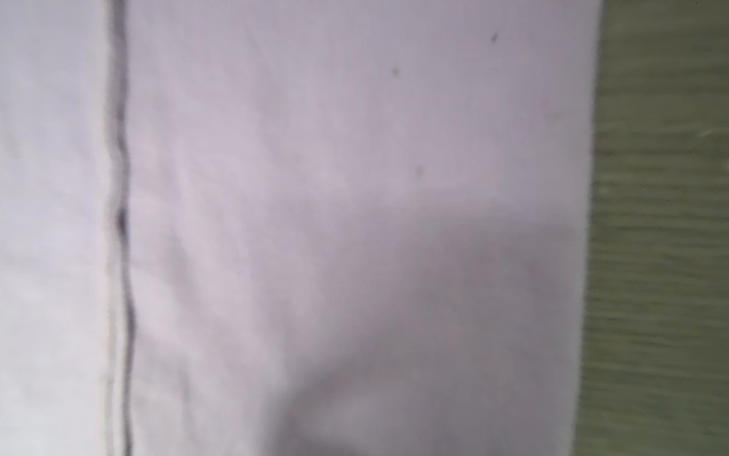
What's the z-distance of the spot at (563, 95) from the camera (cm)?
~10.3 centimeters
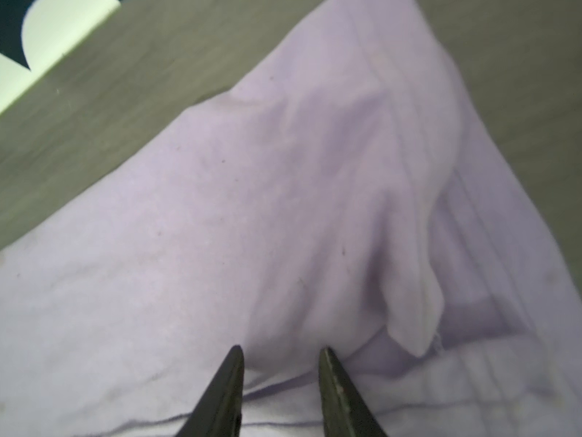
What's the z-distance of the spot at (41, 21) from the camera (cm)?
~16.6 centimeters
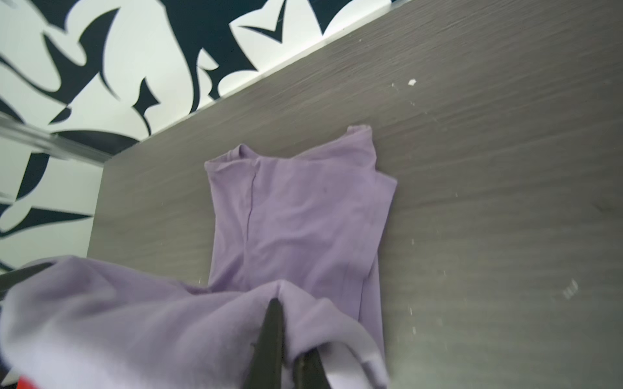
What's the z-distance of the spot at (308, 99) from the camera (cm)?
~30.4 centimeters
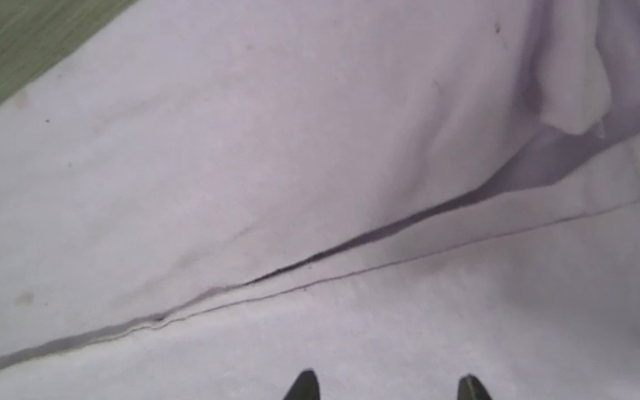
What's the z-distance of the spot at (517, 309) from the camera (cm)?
~11.0 centimeters
